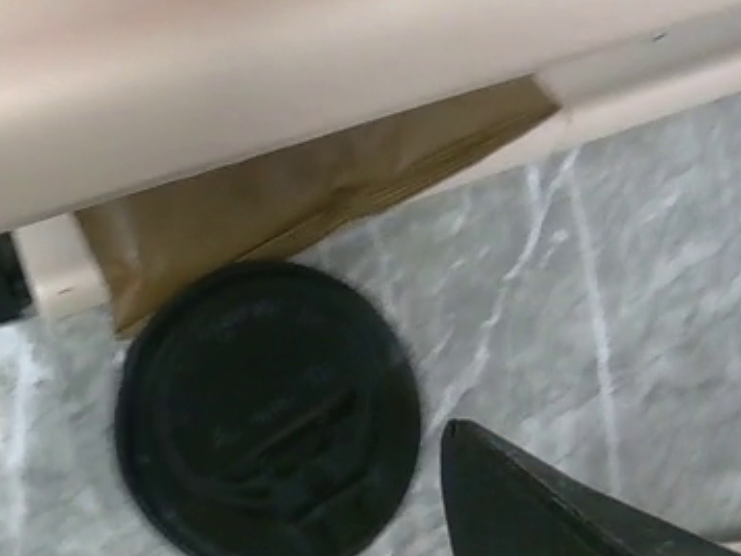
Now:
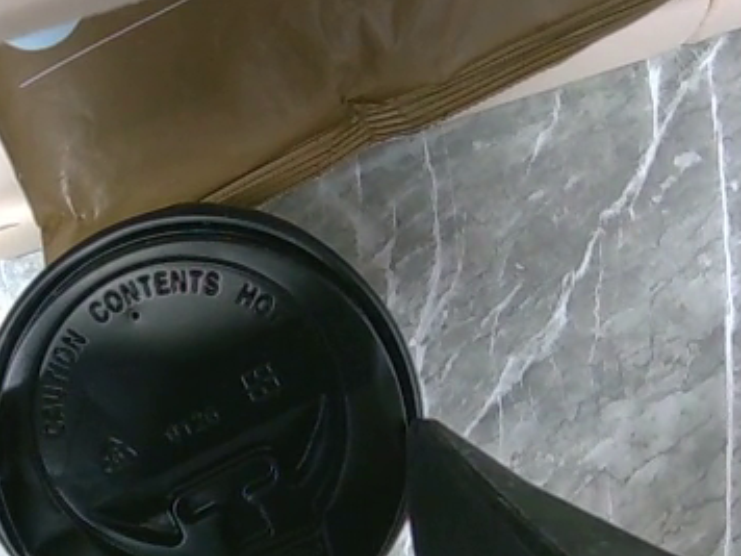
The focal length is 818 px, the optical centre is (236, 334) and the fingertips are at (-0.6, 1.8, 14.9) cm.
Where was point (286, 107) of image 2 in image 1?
[291, 195]
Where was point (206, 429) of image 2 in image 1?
[282, 412]
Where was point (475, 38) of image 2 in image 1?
[416, 147]
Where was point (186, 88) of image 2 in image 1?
[223, 181]
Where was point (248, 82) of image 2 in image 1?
[263, 179]
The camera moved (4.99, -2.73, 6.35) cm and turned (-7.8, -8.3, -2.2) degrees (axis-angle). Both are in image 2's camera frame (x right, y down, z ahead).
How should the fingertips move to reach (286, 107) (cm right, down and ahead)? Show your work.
Same point in image 1: (291, 195)
Lens distortion: small
Corrected for the turn = (291, 195) rotated by (7.8, 8.3, 2.2) degrees = (424, 77)
Shift in x = 424 - 286 = 138 px
Pixels from centre = 424 - 236 = 188 px
Depth = (focal length * move right - pixels from centre * move ahead) / shift = (818 * 4.99 - 188 * 6.35) / 138 = (4081.82 - 1193.8) / 138 = 2888.02 / 138 = 20.9 cm
Right of the camera = (x - centre x) * depth / focal length = (286 - 236) * 20.9 / 818 = 1.3 cm
Down from the camera = (y - centre y) * depth / focal length = (107 - 334) * 20.9 / 818 = -5.8 cm
Offset = (right, down, depth) - fingertips = (1.3, -5.8, 20.9) - (-0.6, 1.8, 14.9) = (1.9, -7.6, 6.0) cm
Between the fingers? no
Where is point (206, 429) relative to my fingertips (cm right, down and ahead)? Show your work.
Same point in image 1: (282, 412)
Lens distortion: small
Corrected for the turn = (282, 412) rotated by (7.8, 8.3, 2.2) degrees = (401, 305)
Shift in x = 401 - 206 = 195 px
Pixels from centre = 401 - 236 = 165 px
Depth = (focal length * move right - pixels from centre * move ahead) / shift = (818 * 4.99 - 165 * 6.35) / 195 = (4081.82 - 1047.75) / 195 = 3034.07 / 195 = 15.6 cm
Right of the camera = (x - centre x) * depth / focal length = (206 - 236) * 15.6 / 818 = -0.6 cm
Down from the camera = (y - centre y) * depth / focal length = (429 - 334) * 15.6 / 818 = 1.8 cm
Offset = (right, down, depth) - fingertips = (-0.6, 1.8, 15.6) - (-0.6, 1.8, 14.9) = (0.0, 0.0, 0.7) cm
Between the fingers? yes
